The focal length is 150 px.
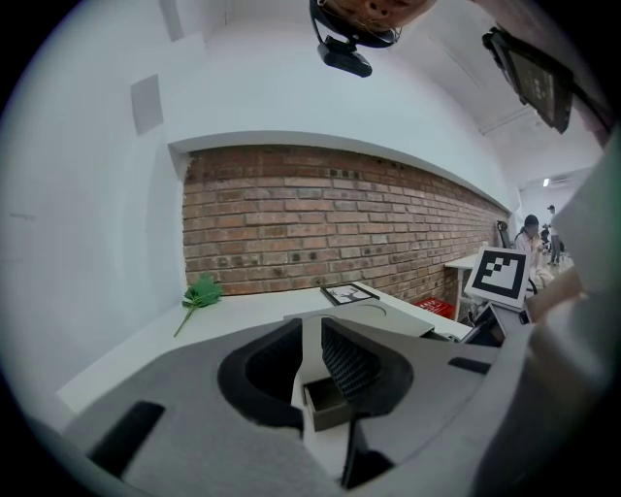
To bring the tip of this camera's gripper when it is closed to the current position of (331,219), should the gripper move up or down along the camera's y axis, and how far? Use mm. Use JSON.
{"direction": "up", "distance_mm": 181}

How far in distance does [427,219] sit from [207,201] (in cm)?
130.3

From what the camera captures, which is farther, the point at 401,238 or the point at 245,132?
the point at 401,238

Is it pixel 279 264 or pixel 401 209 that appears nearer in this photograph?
pixel 279 264

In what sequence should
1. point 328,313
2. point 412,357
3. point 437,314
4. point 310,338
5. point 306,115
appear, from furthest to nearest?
point 437,314, point 306,115, point 328,313, point 310,338, point 412,357

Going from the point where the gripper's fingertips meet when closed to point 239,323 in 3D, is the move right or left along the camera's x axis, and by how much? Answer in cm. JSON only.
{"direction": "left", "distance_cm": 20.5}

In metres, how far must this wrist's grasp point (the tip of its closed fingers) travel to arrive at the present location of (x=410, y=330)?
0.20

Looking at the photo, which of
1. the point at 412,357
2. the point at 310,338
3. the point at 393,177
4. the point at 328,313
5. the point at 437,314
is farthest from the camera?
the point at 393,177

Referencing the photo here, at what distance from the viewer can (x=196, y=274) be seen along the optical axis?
0.55 metres

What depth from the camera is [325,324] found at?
9.9cm

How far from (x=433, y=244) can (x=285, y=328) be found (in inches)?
46.18

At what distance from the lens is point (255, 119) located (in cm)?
46.0

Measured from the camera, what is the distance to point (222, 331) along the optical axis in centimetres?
30.9

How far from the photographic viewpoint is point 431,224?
33.63 inches

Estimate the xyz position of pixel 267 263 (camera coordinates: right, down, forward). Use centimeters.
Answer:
(-18.6, 7.5, 61.9)

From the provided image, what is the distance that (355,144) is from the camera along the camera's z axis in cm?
59.3

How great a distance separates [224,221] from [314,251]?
0.42 metres

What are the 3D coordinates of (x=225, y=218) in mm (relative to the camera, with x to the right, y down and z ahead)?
(-368, -120, 580)

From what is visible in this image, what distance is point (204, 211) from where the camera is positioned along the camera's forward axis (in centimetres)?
55.8

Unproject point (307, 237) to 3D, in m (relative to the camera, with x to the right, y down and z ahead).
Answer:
(-0.014, -0.041, 0.660)

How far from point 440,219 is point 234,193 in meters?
1.35

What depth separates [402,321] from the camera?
0.23m

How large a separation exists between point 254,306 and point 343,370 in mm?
475

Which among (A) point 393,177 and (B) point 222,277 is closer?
(B) point 222,277

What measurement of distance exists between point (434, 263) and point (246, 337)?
3.967 feet

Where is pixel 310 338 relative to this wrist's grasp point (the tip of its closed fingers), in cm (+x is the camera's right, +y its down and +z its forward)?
(-0.8, 10.1, 11.2)

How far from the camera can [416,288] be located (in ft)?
2.66
